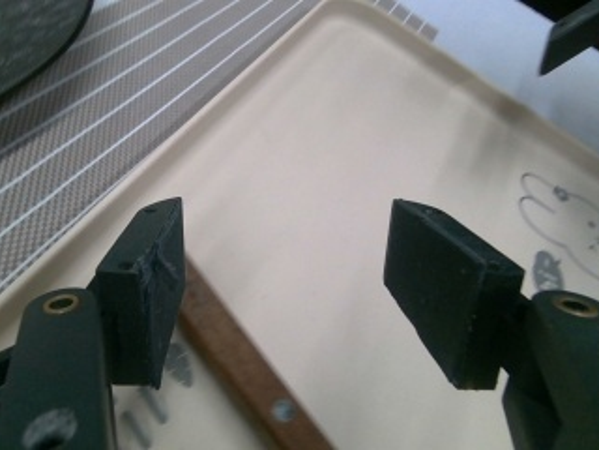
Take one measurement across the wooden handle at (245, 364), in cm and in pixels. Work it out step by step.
True span ~ 1.4 cm
Endpoints: (223, 382), (260, 353)
Span in the image = sqrt((260 - 223)**2 + (382 - 353)**2) = 47 px
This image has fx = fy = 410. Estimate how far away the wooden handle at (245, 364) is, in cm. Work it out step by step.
Distance from the camera = focal length * true span / span in the image = 410 * 1.4 / 47 = 12.2 cm
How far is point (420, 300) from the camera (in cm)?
8.8
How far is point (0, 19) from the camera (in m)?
0.161
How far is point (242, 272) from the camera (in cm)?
15.2
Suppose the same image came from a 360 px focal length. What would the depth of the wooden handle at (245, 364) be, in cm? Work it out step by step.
Distance from the camera = focal length * true span / span in the image = 360 * 1.4 / 47 = 10.7 cm
